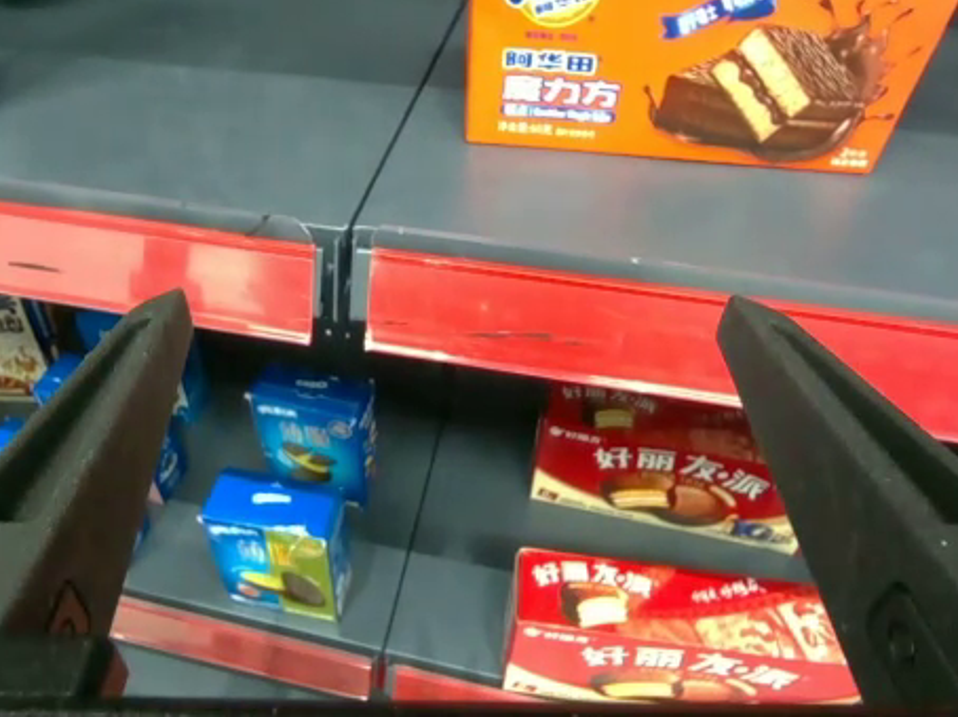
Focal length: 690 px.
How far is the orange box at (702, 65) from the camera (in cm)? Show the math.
Real size ~ 18.8 cm
Edges: (469, 65), (925, 65)
Apparent size = 925 - 469 = 456 px
Depth = focal length * real size / apparent size = 690 * 18.8 / 456 = 28.4 cm
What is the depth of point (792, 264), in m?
0.267
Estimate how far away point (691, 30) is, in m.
0.279
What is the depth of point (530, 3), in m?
0.279
